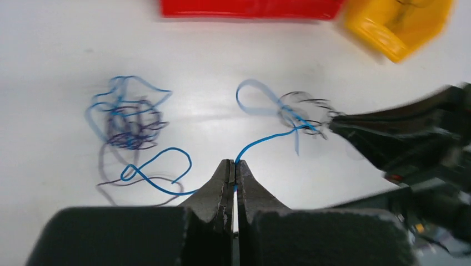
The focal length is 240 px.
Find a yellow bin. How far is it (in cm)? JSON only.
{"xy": [396, 24], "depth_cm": 39.8}
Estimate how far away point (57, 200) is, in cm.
28.9
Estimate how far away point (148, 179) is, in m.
0.316
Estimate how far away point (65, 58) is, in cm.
27.5
